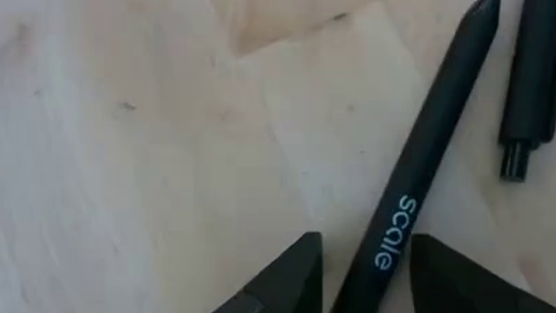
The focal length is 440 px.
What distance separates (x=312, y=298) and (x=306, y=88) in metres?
0.053

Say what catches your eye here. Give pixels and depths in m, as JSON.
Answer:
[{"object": "black pencil", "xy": [425, 164], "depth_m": 0.096}]

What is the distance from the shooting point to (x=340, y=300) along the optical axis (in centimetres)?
9.5

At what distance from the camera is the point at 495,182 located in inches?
3.93

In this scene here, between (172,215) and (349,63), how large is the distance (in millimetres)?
57

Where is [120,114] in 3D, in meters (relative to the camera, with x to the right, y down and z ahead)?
(-0.039, -0.010, 0.116)

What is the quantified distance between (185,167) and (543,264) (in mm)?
87

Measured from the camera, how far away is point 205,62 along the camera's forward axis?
0.117 metres

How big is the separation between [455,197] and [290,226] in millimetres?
39

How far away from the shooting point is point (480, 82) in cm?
10.7

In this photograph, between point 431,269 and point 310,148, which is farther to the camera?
point 310,148

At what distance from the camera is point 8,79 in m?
0.122

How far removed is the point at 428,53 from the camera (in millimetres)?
110

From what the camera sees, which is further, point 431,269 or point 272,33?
point 272,33

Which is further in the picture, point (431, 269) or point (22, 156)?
point (22, 156)

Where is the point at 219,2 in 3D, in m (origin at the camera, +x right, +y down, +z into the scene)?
(-0.015, -0.041, 0.121)

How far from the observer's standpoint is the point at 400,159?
0.326 ft

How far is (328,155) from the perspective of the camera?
10.6 cm
